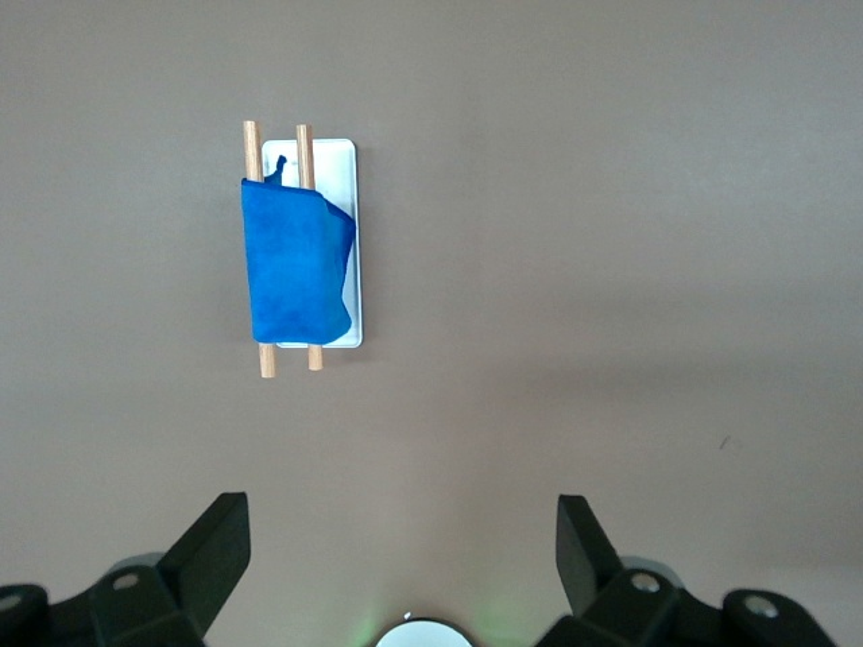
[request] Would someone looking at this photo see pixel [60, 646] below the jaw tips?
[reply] Yes.
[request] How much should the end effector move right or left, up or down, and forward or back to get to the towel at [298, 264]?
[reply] About 0.122 m to the left, 0.094 m up and 0.347 m forward.
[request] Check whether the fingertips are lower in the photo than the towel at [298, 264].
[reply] Yes.
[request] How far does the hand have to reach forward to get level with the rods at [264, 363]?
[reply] I'd say 0.351 m.
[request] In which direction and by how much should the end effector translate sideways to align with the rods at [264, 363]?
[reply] Should be 0.158 m to the left.
